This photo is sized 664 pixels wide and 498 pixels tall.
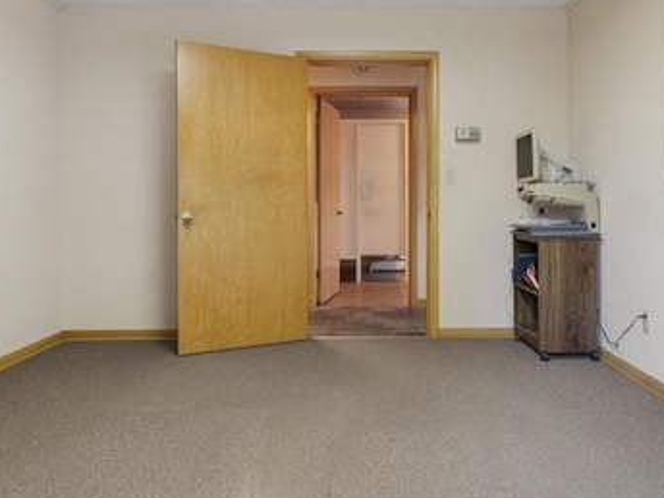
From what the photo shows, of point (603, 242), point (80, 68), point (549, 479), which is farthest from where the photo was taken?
point (80, 68)

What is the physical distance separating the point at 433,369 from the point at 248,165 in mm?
1806

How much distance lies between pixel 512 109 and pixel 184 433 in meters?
2.92

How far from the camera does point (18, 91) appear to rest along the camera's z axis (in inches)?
126

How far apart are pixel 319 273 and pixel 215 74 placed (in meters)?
2.33

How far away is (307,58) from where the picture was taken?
3.56 m

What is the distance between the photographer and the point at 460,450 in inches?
76.9

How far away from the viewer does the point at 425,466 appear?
1.85 meters

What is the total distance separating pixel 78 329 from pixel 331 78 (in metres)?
3.04

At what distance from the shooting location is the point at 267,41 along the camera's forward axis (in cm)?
355

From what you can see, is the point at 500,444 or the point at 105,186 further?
the point at 105,186

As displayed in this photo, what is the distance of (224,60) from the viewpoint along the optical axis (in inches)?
130

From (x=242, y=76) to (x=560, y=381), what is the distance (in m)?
2.74

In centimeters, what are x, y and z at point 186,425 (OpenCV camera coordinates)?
(-62, 75, 228)

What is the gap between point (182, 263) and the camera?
3.33 m

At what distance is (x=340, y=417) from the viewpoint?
7.57ft

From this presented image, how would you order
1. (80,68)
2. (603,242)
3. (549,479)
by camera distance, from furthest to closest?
(80,68) → (603,242) → (549,479)

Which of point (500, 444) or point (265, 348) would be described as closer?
point (500, 444)

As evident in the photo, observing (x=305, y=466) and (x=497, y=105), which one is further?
(x=497, y=105)

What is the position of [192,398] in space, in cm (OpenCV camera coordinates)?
(-69, 73, 261)

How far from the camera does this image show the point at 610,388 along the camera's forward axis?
2554 mm

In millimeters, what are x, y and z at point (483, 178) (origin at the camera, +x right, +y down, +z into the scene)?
(1117, -523, 3548)

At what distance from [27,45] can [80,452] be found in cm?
261
